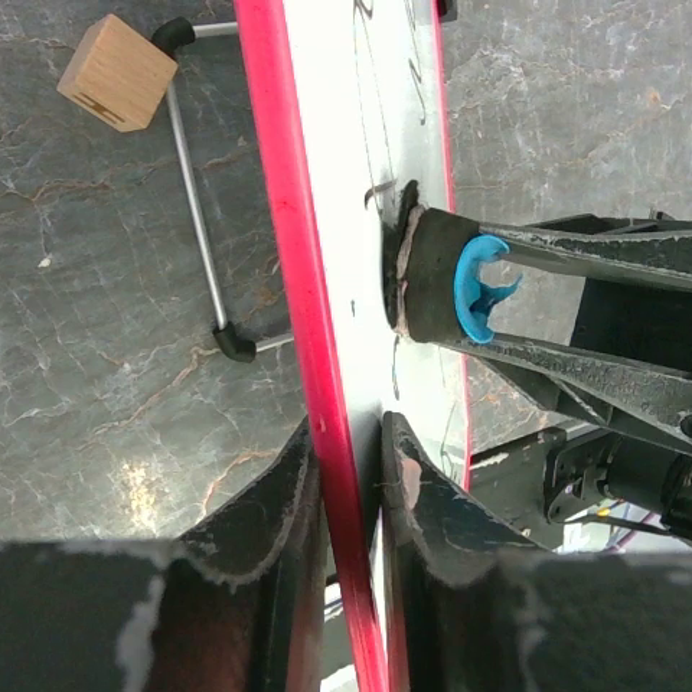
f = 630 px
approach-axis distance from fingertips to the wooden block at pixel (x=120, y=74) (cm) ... 14.9
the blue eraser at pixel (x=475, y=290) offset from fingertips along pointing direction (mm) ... 34
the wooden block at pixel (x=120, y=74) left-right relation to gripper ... left
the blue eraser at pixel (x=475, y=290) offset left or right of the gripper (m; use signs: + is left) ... -0.032
